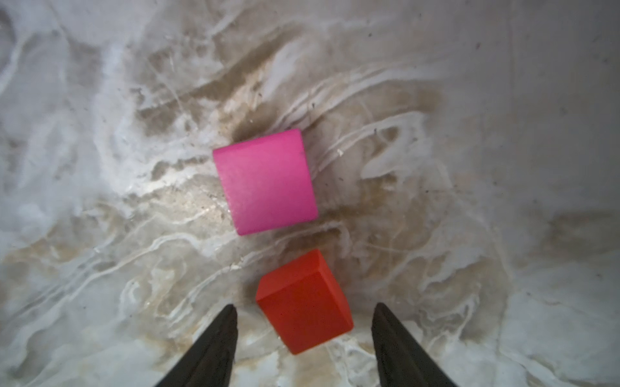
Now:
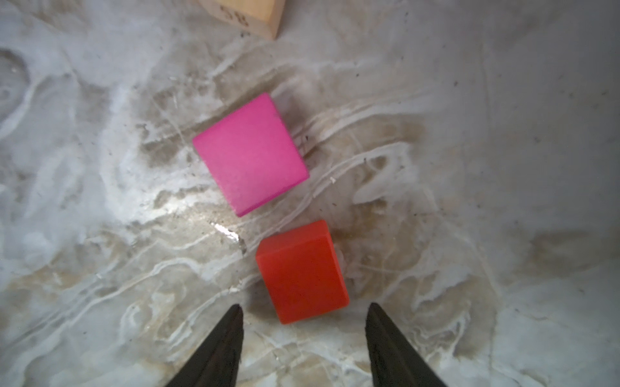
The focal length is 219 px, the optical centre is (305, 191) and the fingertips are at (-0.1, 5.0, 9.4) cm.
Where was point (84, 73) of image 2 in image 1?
[73, 31]
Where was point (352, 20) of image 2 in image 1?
out of view
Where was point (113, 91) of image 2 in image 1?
[105, 51]
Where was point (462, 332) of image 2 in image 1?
[470, 316]
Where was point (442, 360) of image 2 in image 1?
[448, 343]
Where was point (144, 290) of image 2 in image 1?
[143, 266]
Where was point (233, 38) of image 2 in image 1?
out of view
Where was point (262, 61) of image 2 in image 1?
[266, 18]
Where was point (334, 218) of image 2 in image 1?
[340, 194]
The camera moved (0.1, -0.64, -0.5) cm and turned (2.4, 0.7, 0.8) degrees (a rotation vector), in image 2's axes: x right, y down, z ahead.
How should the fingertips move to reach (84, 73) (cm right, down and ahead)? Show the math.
In image 1: (73, 31)
Lens distortion: small
Without the rotation = (73, 31) rotated by (-2.4, -0.7, -0.8) degrees = (72, 46)
Disparity in y = 46 - 73 = -27 px
Pixels from centre = 46 - 191 = -145 px
Depth = (focal length * move down - pixels from centre * move ahead) / disparity = (219 * (-0.64) - (-145) * (-0.5)) / (-27) = (-140.16 - 72.5) / (-27) = -212.66 / (-27) = 7.9 cm
Right of the camera ~ -8.1 cm
Down from the camera ~ -4.0 cm
Offset = (right, down, depth) - fingertips = (-8.1, -4.0, 7.9) - (-0.1, 5.0, 9.4) = (-8.0, -9.0, -1.5) cm
Between the fingers? no
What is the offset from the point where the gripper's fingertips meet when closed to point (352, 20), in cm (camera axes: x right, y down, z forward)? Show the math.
In image 1: out of view, so can't triangulate
Estimated depth ~ 7.8 cm
Right of the camera ~ 1.7 cm
Down from the camera ~ -5.8 cm
Offset = (right, down, depth) - fingertips = (1.7, -5.8, 7.8) - (-0.1, 5.0, 9.4) = (1.8, -10.8, -1.6) cm
Between the fingers? no
